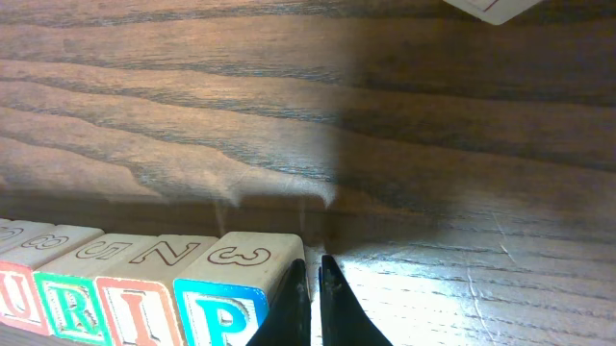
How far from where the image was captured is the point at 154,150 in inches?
4.57

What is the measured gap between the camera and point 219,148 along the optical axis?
10.7 centimetres

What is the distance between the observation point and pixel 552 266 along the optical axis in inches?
3.33

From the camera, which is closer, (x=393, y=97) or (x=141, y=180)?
(x=393, y=97)

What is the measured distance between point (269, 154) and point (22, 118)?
0.380ft

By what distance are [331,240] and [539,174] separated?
61 millimetres

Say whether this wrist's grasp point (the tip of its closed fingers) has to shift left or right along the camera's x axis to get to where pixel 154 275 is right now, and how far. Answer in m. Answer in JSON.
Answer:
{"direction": "left", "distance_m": 0.046}

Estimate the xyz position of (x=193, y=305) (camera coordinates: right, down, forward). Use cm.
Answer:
(-3.1, 3.8, 8.7)

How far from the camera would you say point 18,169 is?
0.14m

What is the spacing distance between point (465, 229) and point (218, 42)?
0.09 metres

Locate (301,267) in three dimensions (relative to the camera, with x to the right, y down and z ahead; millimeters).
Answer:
(-1, 27, 86)

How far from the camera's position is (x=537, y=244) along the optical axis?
8.4 cm

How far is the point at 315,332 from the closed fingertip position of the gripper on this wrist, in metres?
0.03

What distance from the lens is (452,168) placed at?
0.09 meters

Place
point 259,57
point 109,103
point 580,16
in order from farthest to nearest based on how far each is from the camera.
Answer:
point 109,103 > point 259,57 > point 580,16

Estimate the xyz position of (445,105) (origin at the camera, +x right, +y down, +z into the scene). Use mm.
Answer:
(37, -18, 82)

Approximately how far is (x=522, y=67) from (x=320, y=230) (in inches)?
2.79

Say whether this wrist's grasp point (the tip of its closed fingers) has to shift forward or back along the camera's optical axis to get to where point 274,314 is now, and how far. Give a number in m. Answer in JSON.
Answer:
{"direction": "back", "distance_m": 0.030}

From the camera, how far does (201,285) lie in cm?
8.5

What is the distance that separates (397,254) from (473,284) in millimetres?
23

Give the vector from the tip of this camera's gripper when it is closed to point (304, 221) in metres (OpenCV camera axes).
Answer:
(0.000, -0.018, 0.010)

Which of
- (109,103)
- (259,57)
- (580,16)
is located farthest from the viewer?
(109,103)

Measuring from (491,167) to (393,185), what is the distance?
26mm

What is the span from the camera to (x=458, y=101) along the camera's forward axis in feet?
0.27

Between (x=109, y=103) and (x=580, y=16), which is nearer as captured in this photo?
(x=580, y=16)

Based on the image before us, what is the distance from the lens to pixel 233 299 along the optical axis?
8.3 cm
